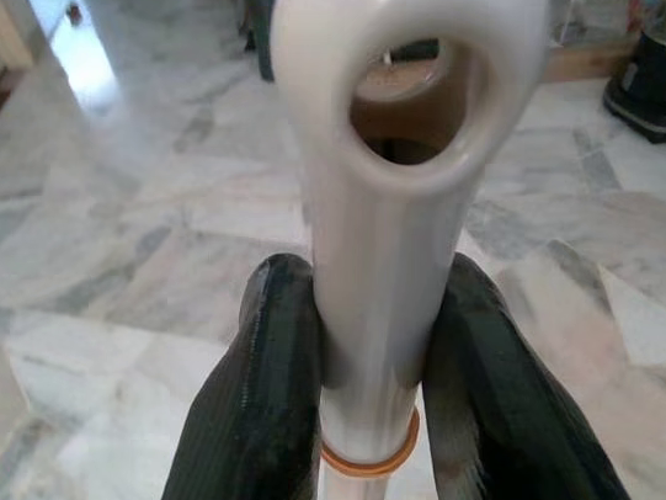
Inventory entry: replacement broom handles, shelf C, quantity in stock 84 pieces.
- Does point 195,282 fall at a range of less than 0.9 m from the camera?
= no
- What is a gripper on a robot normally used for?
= Grasping and holding objects
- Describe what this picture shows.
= Two dark gripper fingers hold a glossy pale pole with a hole through its rounded end, above a marble-patterned floor.
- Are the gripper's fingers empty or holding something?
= They are holding a pale, glossy pole between them.
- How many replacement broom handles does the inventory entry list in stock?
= 84 pieces
